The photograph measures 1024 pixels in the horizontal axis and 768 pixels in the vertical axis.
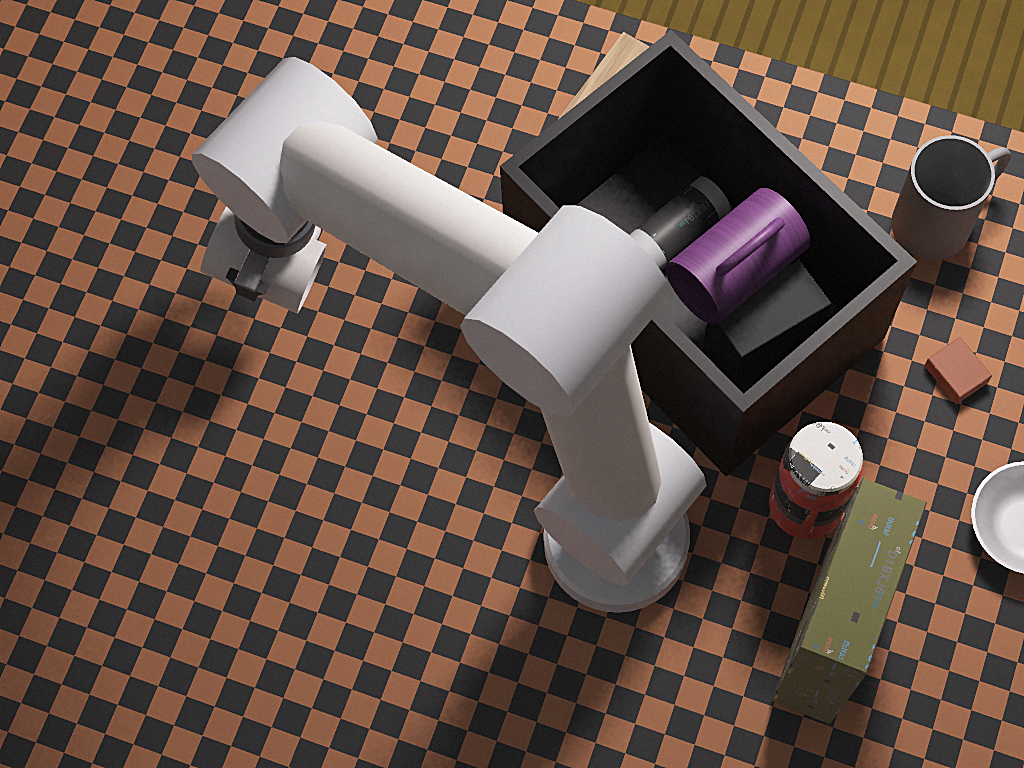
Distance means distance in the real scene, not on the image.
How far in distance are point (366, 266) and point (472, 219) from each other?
48.6cm

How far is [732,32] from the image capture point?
9.350 feet

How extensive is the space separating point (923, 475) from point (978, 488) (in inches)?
2.10

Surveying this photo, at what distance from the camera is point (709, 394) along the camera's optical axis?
155.7 centimetres

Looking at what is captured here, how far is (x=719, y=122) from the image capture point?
5.463 ft

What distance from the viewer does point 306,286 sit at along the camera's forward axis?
160.2 centimetres

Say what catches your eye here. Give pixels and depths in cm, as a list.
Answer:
- box (767,326): 162.1 cm
- mug (949,184): 174.8 cm

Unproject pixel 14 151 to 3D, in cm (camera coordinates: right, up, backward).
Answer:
(-48.1, 22.5, -181.1)

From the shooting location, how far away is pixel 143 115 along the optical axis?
1.821m

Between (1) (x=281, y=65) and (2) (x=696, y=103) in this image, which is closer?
(1) (x=281, y=65)

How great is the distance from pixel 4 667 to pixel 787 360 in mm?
725

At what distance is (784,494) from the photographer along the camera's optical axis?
158.2 centimetres

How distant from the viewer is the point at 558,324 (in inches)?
47.47

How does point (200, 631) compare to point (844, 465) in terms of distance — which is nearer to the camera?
point (844, 465)

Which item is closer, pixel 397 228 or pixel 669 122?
pixel 397 228

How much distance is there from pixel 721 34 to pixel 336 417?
53.57 inches

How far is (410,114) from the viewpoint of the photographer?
1814 mm

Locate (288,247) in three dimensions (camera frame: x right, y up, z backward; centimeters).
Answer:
(-18.5, 11.3, -155.5)
